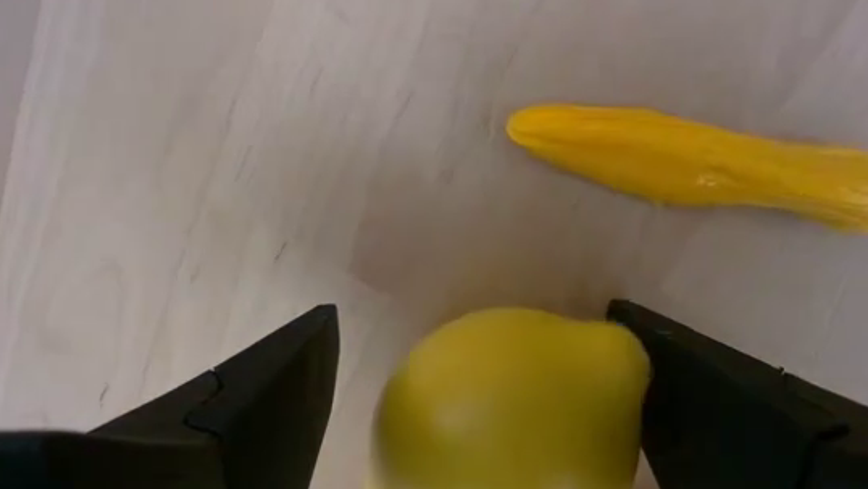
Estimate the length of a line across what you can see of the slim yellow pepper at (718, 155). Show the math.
True size ≈ 1.3 cm
Edge pixels: (709, 205), (723, 129)
Size in the image = √((723 − 709)² + (205 − 129)²) = 77 px
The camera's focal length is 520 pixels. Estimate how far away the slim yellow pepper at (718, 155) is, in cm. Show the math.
Depth = focal length × true size ÷ size in the image = 520 × 1.3 ÷ 77 = 8.8 cm
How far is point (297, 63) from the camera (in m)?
0.097
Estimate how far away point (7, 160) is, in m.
0.112
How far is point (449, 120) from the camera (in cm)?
9.6
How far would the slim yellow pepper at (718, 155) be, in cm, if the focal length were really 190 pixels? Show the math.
Depth = focal length × true size ÷ size in the image = 190 × 1.3 ÷ 77 = 3.2 cm
